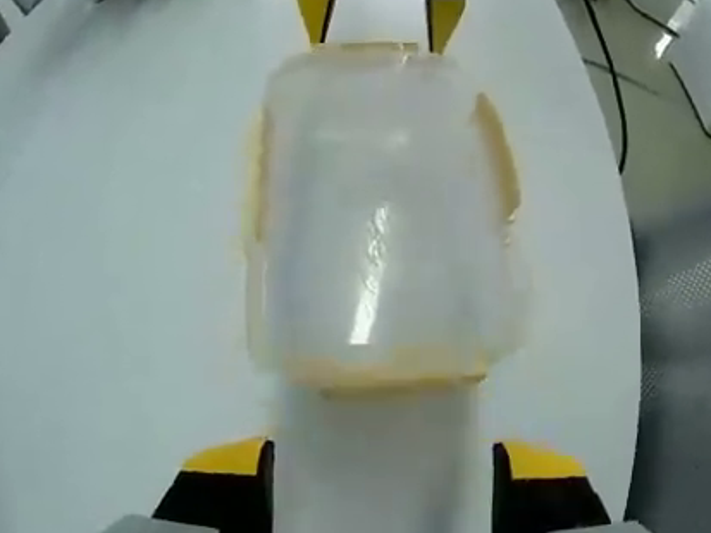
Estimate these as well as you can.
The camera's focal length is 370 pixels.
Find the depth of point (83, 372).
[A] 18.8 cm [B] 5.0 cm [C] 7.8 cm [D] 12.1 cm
A
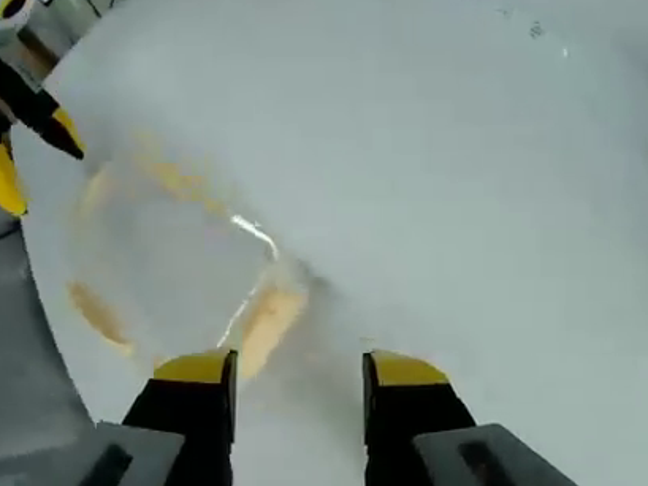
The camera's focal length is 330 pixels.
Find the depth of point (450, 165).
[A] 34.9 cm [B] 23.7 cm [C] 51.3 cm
B
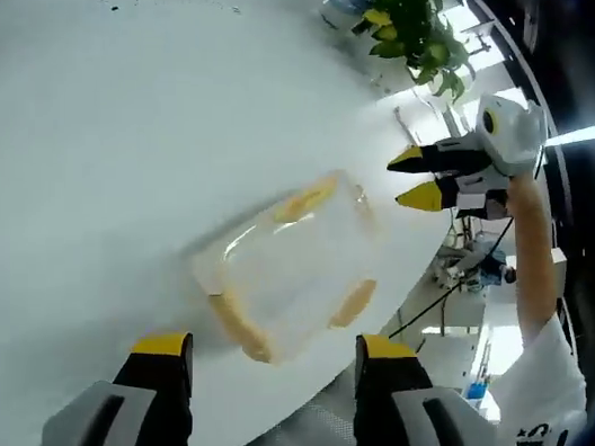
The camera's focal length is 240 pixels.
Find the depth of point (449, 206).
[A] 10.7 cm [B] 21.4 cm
B
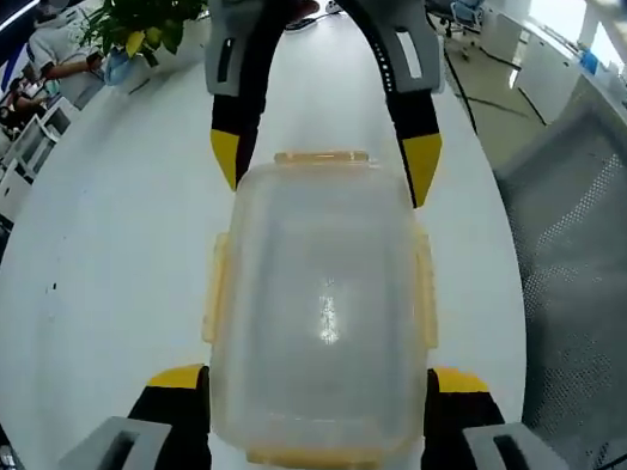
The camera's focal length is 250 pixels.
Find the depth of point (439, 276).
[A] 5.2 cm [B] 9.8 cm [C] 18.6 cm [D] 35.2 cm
C
